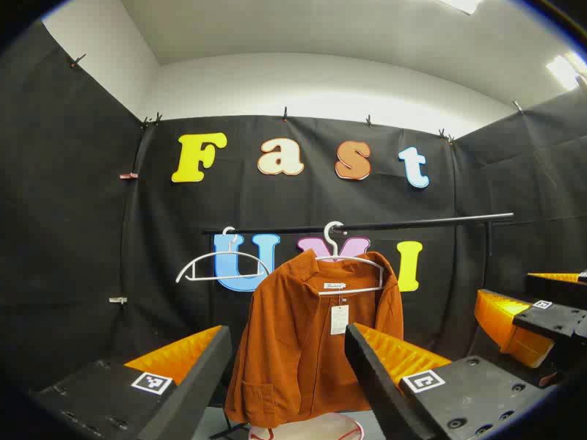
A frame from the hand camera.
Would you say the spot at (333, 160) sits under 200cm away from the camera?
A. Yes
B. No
A. Yes
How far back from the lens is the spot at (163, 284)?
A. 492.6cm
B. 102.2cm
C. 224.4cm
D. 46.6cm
B. 102.2cm
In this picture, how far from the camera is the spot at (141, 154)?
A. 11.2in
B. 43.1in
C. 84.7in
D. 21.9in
B. 43.1in
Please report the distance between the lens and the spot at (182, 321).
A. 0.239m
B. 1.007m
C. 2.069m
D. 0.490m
B. 1.007m
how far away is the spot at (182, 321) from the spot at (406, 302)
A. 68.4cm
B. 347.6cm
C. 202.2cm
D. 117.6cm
D. 117.6cm
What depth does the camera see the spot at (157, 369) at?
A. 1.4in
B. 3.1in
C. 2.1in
B. 3.1in
